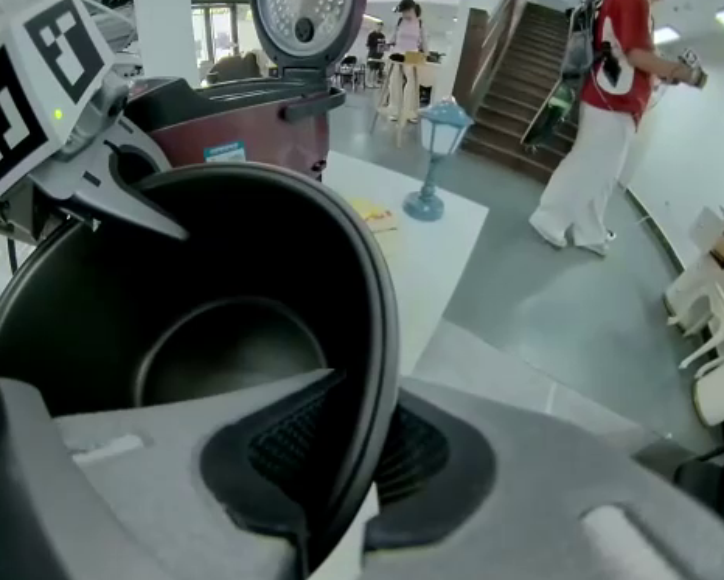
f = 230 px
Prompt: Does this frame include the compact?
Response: no

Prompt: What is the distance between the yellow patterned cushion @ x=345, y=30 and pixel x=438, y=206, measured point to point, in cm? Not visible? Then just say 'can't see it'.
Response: can't see it

